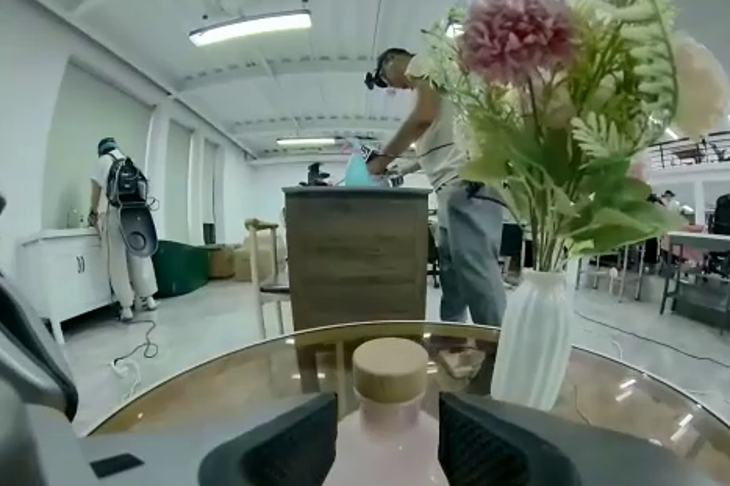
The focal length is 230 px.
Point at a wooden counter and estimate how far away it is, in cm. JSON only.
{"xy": [358, 257], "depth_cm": 74.4}
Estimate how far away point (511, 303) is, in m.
0.18
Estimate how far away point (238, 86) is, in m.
2.41
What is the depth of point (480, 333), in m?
0.36
